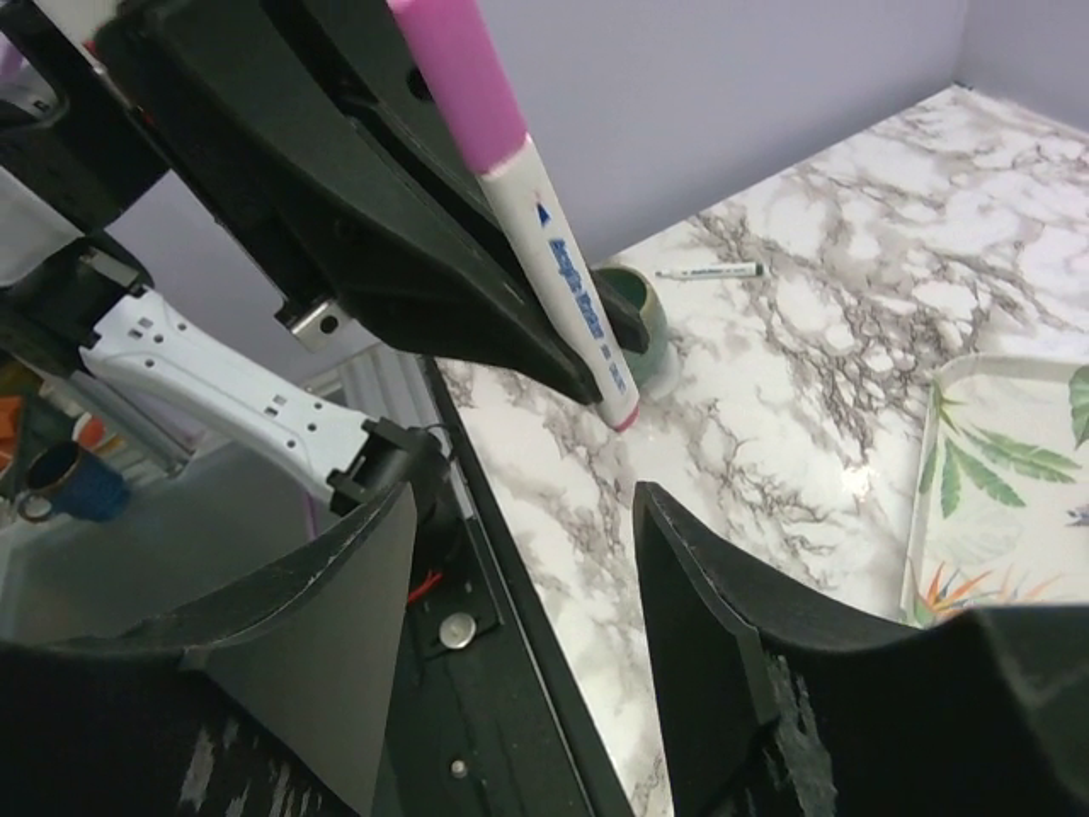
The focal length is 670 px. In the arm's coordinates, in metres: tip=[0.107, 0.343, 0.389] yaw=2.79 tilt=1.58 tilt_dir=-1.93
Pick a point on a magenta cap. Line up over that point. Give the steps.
Magenta cap: at (448, 38)
Where the gripper would land: (688, 811)
Gap right in the picture: about 0.014 m, ignoring height (the point only appears left of the landing spot because of the viewpoint)
Gap up in the picture: about 0.024 m
Picture right, in the arm's axes = (cos(yaw), sin(yaw)) = (cos(2.79), sin(2.79)) = (-0.939, 0.344)
Picture up, in the arm's axes = (-sin(yaw), cos(yaw)) = (-0.344, -0.939)
Move = gap right * picture right + gap up * picture up = 0.014 * (-0.939, 0.344) + 0.024 * (-0.344, -0.939) = (-0.021, -0.018) m
Goal = tip + move = (0.107, 0.343) + (-0.021, -0.018) = (0.086, 0.325) m
Length of the move = sqrt((-0.021)^2 + (-0.018)^2) = 0.028 m
Lined up before the move (within 0.02 m)? 0.028 >= 0.02, so no
